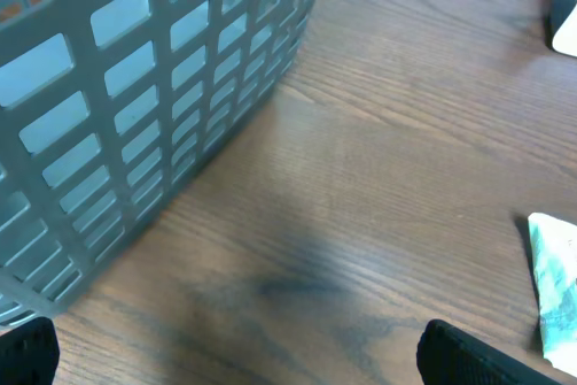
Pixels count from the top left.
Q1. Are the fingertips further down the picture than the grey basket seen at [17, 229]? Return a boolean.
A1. True.

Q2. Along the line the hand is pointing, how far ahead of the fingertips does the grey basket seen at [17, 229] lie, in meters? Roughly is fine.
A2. Looks like 0.05 meters.

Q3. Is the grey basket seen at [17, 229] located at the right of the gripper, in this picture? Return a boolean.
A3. false

